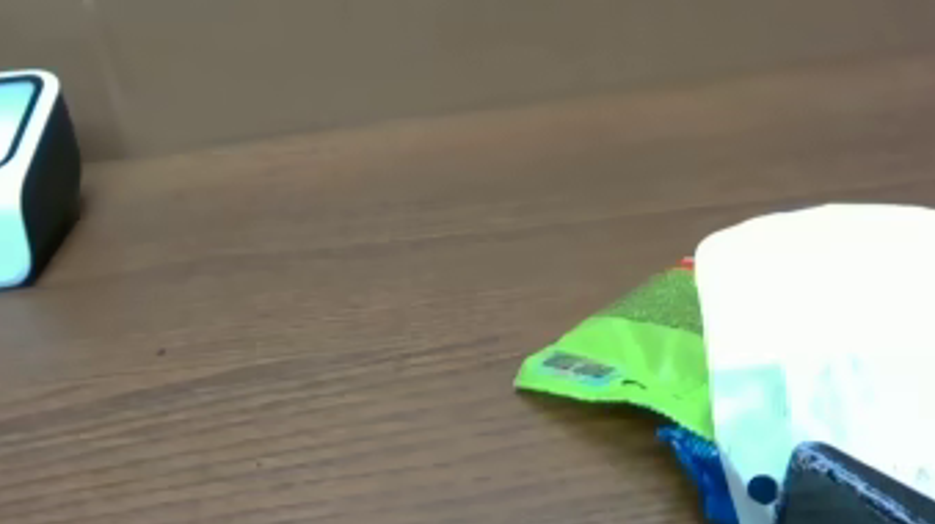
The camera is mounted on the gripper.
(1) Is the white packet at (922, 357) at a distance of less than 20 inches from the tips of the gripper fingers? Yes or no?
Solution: yes
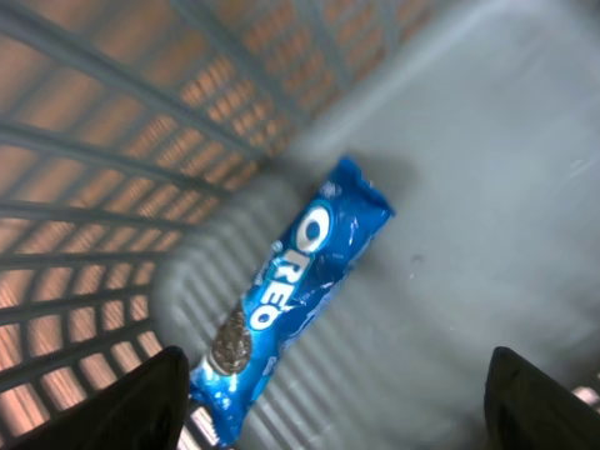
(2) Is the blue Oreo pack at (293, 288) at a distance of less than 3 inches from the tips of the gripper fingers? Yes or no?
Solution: no
